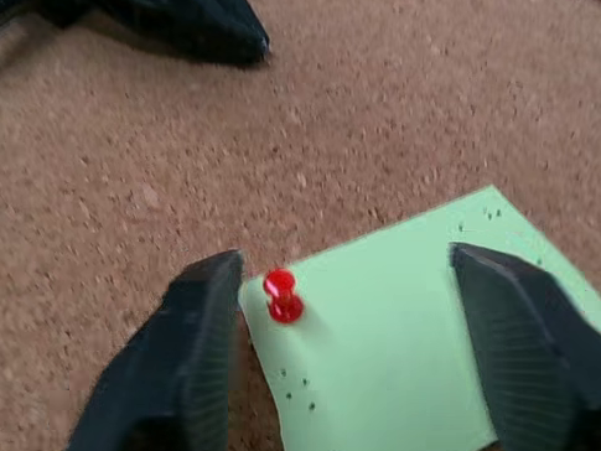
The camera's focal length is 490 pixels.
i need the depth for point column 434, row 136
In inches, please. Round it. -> Roughly 6 in.
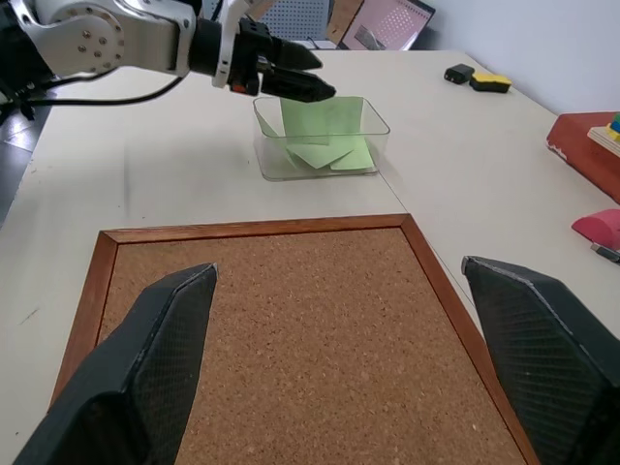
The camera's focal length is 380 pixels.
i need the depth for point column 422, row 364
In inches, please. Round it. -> Roughly 11 in.
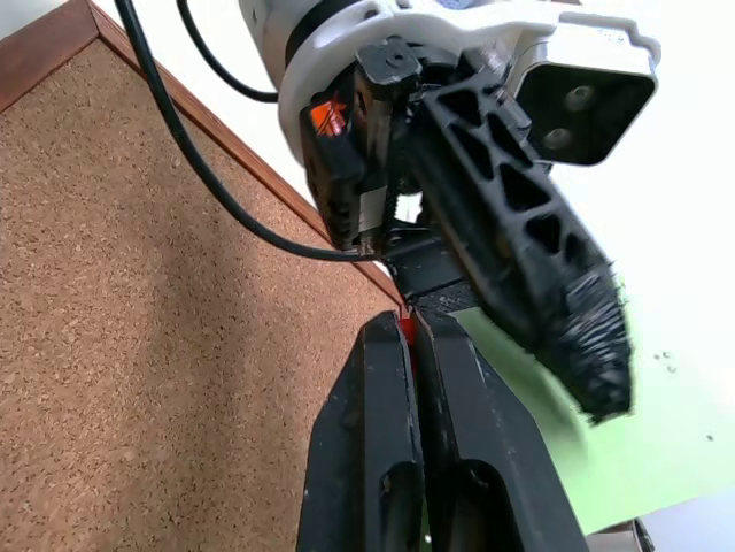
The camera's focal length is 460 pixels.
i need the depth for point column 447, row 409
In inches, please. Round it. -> Roughly 3 in.
